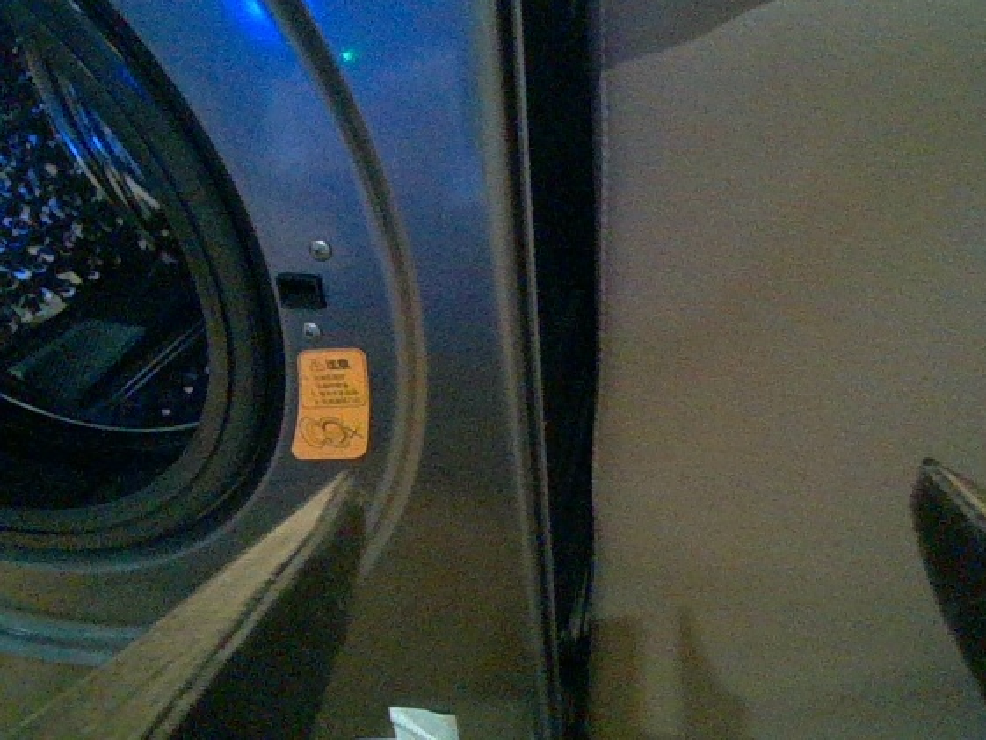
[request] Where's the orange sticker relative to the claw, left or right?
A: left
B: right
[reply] A
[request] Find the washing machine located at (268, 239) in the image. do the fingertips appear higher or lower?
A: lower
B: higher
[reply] A
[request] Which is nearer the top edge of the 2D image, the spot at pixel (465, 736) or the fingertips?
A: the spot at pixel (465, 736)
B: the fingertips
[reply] B
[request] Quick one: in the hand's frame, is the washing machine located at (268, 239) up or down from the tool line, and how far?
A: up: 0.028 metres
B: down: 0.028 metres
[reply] B
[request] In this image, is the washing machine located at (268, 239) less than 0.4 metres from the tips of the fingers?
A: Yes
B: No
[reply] A
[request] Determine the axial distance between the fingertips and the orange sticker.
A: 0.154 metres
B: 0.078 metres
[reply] A
